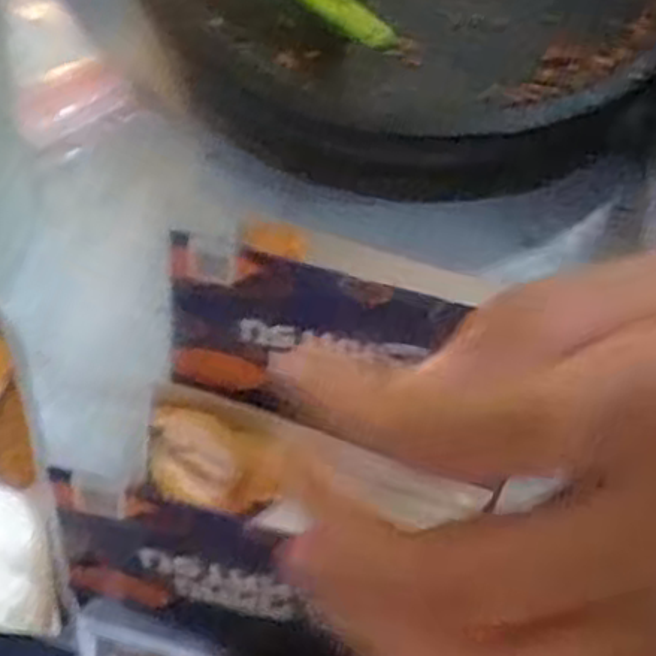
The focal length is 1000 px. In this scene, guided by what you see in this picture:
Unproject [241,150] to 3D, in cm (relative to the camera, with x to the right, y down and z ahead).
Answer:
(-5.4, -11.0, 61.5)

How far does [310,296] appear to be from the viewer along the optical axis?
427 millimetres

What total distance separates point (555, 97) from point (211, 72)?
210 millimetres

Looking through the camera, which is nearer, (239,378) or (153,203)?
(239,378)

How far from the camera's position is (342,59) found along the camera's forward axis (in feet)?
1.97

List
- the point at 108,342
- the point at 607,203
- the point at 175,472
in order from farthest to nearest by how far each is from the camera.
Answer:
1. the point at 607,203
2. the point at 108,342
3. the point at 175,472

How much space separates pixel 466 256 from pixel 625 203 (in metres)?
0.10

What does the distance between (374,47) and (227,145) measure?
10.8 cm

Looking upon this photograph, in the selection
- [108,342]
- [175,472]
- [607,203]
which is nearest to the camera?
[175,472]

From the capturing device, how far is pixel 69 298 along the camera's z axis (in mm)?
583

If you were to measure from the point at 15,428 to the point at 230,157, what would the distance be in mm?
215

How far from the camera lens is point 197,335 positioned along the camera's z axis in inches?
18.41

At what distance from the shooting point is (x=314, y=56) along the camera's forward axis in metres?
0.60

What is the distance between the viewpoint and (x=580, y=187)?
630 millimetres

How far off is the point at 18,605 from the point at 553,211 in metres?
0.39

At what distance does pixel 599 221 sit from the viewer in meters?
0.65

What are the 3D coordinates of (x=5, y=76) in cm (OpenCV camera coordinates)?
(-20.3, -15.8, 61.0)

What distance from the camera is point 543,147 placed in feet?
2.00

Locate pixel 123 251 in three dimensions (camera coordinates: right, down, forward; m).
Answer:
(-0.126, -0.047, 0.610)

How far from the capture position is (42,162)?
0.61 m

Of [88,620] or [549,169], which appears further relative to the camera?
[549,169]

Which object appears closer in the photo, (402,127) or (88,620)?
(88,620)

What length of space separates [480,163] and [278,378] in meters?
0.21
